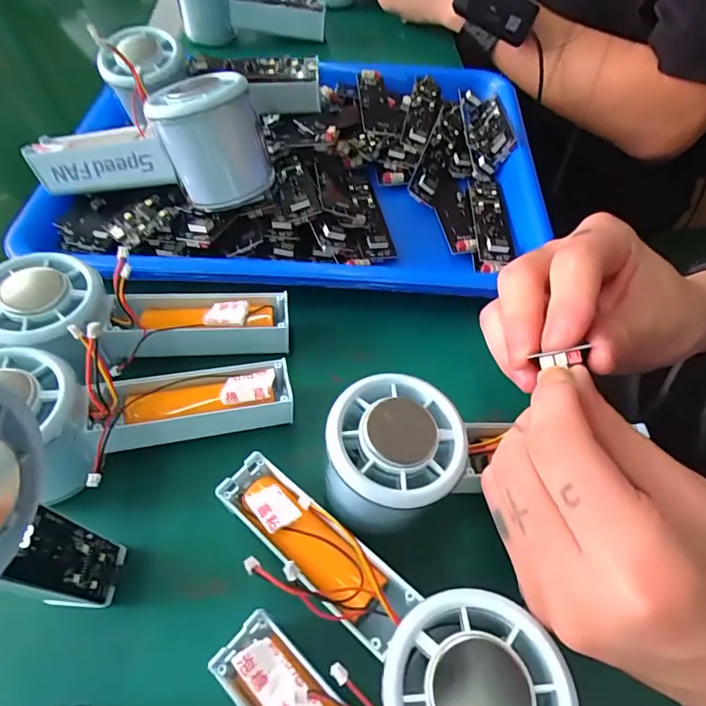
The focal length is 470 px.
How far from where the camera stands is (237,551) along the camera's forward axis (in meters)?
0.22

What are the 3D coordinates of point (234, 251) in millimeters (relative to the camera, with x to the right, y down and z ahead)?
(-71, -61, 284)

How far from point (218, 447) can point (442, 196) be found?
0.750 feet

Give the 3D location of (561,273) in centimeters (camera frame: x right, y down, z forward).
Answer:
(8.5, -3.3, 19.2)

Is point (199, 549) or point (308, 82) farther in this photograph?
point (308, 82)

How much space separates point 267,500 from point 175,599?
0.06 m

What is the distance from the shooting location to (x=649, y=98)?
1.347ft

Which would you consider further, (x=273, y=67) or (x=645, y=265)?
(x=273, y=67)

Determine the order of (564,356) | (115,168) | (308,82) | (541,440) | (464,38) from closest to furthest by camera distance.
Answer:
(541,440) < (564,356) < (115,168) < (308,82) < (464,38)

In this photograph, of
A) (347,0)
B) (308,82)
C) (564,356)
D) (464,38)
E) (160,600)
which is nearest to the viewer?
(564,356)

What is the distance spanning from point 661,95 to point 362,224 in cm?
30.9

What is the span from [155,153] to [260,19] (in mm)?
315

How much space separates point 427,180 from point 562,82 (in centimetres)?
22.5

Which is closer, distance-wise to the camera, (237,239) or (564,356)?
(564,356)

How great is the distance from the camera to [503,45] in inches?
17.42

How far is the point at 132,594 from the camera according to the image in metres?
0.21

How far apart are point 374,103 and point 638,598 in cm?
36.7

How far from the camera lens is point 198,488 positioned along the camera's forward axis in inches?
9.23

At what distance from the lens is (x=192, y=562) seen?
0.22 metres

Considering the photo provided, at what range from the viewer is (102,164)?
0.930ft

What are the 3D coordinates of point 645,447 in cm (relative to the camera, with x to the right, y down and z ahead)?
(10.0, 3.2, 16.1)

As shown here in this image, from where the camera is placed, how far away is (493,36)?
44.2 centimetres

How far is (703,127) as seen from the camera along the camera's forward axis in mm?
418
